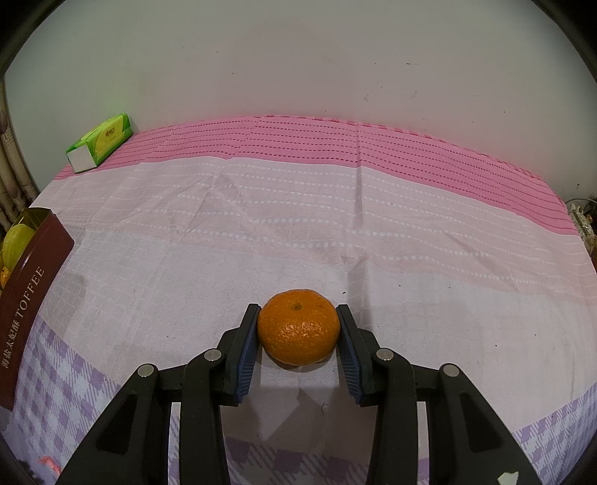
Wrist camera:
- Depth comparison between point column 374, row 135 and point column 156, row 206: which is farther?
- point column 374, row 135
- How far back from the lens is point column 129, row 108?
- 31.1 cm
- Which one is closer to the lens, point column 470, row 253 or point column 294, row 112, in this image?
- point column 470, row 253
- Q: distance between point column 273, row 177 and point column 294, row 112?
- 18.5 cm
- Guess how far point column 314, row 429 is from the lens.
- 8.7 cm
